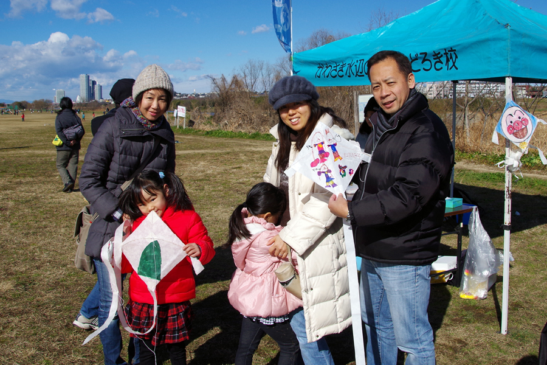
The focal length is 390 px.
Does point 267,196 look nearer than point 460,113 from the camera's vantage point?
Yes

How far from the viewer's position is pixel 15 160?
12.6 meters

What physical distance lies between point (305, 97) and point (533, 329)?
2.68 m

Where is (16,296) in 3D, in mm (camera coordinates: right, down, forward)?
(-2444, 1085, 3689)

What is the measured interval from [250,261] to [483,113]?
11571mm

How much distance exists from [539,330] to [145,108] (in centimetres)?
333

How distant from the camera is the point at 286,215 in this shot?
7.22 feet

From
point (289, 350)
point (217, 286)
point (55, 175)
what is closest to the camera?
point (289, 350)

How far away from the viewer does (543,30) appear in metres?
3.12

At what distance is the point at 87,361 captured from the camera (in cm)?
276

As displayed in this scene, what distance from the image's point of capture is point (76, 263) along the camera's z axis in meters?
2.48

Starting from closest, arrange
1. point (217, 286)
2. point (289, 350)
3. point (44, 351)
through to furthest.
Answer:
point (289, 350) → point (44, 351) → point (217, 286)

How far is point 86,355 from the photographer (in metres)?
2.83

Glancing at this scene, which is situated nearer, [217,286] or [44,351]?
[44,351]

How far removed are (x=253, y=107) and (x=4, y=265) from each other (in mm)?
18496

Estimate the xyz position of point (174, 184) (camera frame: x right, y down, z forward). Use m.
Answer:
(-0.56, 0.01, 2.21)

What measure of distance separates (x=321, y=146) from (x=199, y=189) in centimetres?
671

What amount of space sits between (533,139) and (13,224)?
458 inches

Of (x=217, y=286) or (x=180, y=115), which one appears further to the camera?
(x=180, y=115)

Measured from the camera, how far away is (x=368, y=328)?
2225mm

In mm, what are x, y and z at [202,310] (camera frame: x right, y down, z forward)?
(-644, 1154, 3496)

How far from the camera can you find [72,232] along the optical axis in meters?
5.59

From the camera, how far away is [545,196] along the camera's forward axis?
7133mm
